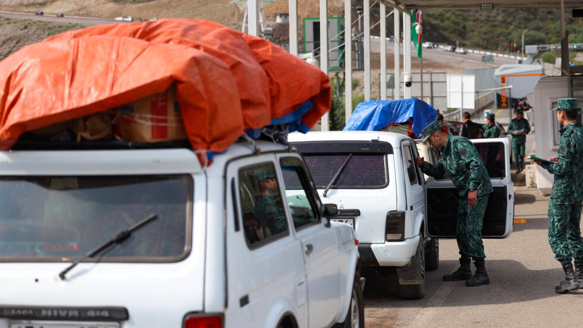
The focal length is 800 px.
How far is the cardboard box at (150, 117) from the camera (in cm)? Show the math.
Opposite edges: (113, 123), (183, 123)
Actual size ≈ 34.3 cm
Apparent size = 183 − 113 = 70 px
Depth = focal length × actual size ÷ apparent size = 800 × 34.3 ÷ 70 = 392.0 cm
